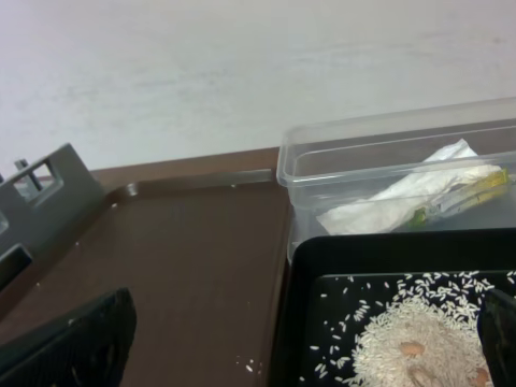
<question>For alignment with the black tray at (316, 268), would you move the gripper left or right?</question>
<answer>right</answer>
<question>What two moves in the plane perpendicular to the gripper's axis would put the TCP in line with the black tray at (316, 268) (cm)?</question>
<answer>right 1.2, down 13.2</answer>
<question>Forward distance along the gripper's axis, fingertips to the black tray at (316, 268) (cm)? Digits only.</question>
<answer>20.0</answer>
